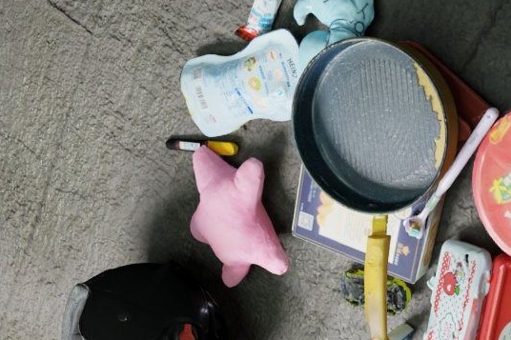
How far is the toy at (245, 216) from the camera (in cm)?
116.5
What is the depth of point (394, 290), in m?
1.094
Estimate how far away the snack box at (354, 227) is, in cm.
106.6
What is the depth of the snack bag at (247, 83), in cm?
111.1
